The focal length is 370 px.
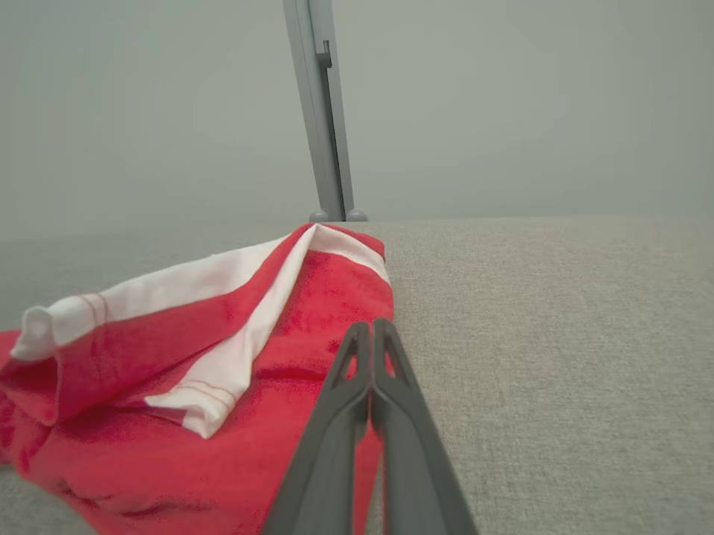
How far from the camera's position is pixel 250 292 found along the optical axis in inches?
6.81

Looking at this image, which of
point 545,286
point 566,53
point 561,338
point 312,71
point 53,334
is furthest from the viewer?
point 312,71

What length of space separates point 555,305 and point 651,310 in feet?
0.176

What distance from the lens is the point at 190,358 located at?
150 millimetres

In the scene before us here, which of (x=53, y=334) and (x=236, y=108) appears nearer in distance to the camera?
(x=53, y=334)

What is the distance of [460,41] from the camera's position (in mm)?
532

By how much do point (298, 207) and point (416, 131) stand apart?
10.07 inches

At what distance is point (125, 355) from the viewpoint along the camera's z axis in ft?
0.418

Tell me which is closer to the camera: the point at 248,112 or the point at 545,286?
the point at 545,286

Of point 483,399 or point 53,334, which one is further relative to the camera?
point 483,399

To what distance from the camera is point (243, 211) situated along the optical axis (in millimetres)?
735

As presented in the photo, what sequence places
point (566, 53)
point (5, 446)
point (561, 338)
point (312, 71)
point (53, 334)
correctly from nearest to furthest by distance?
point (53, 334)
point (5, 446)
point (561, 338)
point (566, 53)
point (312, 71)

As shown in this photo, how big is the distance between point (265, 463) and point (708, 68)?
0.725 m

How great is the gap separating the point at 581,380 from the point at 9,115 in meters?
0.970

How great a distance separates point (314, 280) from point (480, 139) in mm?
511

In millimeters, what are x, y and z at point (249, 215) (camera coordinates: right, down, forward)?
(-209, -100, 731)

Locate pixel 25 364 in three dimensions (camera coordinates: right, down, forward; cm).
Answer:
(-10.1, 3.0, 10.9)

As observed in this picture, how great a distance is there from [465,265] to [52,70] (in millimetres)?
768

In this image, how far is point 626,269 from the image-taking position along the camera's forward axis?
24.7cm

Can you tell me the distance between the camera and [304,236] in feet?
0.626

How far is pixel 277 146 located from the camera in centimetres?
65.7

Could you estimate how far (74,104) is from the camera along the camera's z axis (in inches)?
25.97

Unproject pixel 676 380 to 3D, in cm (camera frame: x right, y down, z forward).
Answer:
(15.0, 5.3, 16.3)
